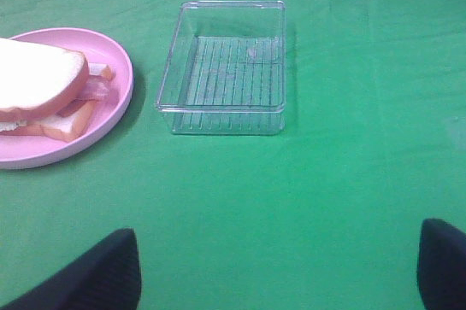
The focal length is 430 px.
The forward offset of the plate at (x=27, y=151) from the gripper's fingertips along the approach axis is 31.5 cm.
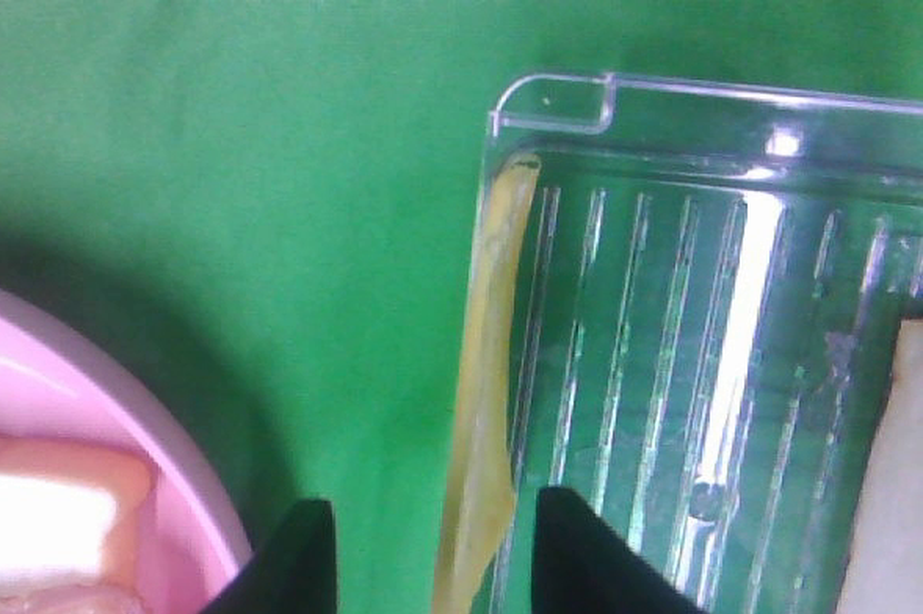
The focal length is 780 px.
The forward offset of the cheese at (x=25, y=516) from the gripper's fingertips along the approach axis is 6.4 cm.
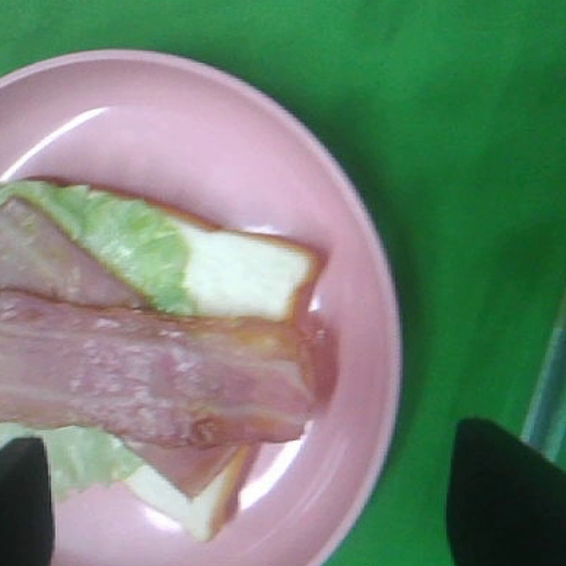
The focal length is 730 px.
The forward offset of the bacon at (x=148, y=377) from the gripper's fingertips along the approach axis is 13.2 cm.
